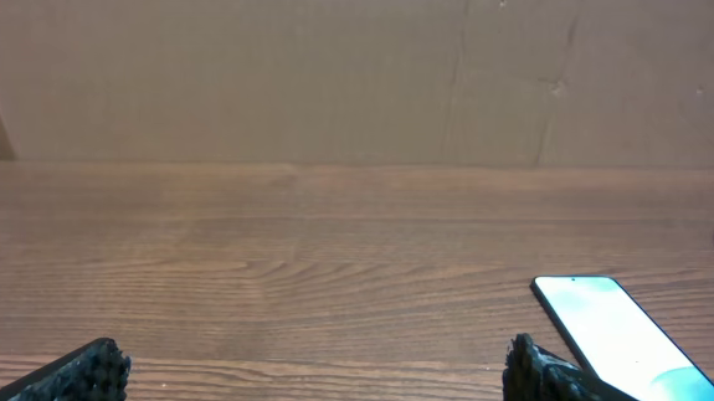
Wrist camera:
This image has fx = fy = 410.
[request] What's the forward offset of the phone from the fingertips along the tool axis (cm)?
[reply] Approx. 15.7 cm.
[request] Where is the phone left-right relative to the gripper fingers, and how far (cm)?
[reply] It's 22.6 cm right.
